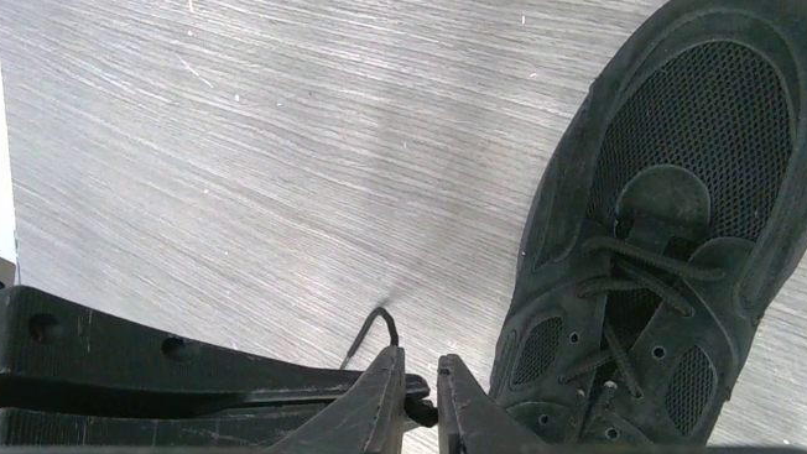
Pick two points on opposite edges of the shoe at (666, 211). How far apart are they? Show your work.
Real size ≈ 9.2 cm
Opposite edges: (553, 155), (790, 273)
Size in the image = √((790 − 553)² + (273 − 155)²) = 265 px
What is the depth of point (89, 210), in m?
0.457
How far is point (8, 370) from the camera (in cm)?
11.3
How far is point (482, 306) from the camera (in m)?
0.293
